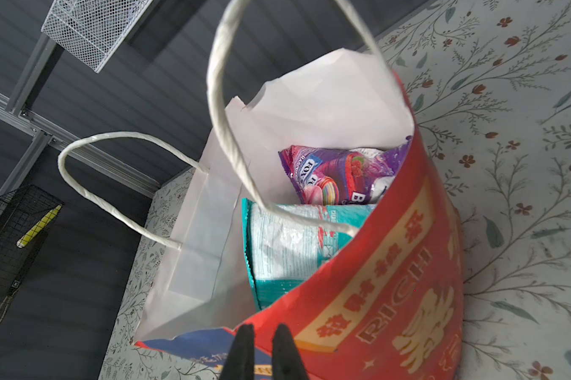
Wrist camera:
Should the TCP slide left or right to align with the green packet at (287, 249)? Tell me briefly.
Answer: To line up with the green packet at (287, 249), the gripper must shift right.
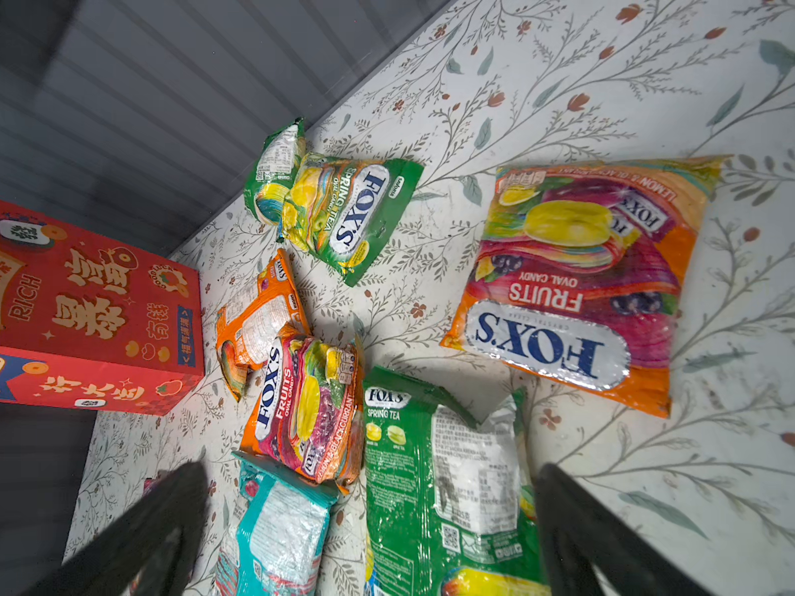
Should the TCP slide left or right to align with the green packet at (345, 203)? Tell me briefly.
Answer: To line up with the green packet at (345, 203), the gripper must shift left.
